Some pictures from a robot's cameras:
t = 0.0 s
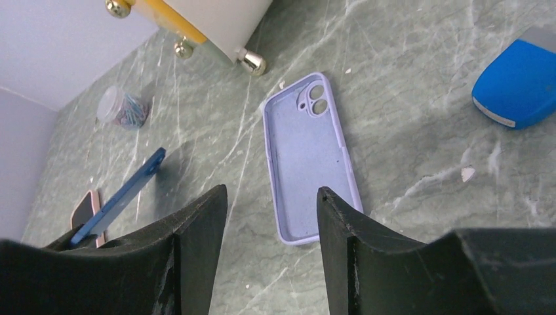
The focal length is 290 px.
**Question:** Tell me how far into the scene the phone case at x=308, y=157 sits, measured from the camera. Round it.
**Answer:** Approximately 26 centimeters

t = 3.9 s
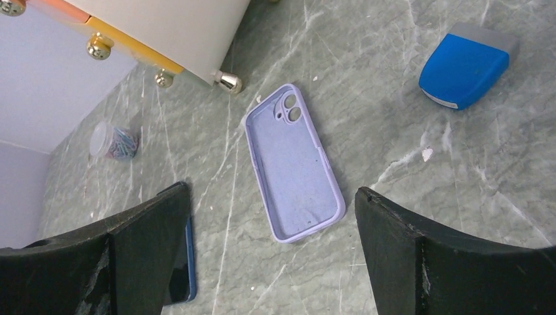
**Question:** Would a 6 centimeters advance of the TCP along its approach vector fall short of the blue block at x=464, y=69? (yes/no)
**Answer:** Yes

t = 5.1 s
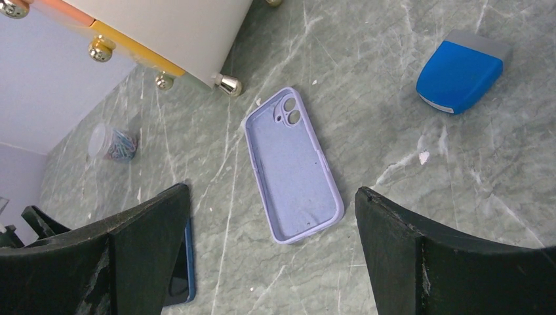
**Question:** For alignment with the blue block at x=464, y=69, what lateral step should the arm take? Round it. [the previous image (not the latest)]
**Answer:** Right: 13 centimeters

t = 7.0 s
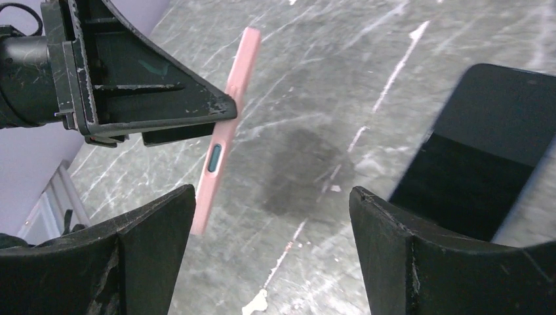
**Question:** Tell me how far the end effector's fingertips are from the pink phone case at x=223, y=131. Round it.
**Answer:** Approximately 6 centimeters

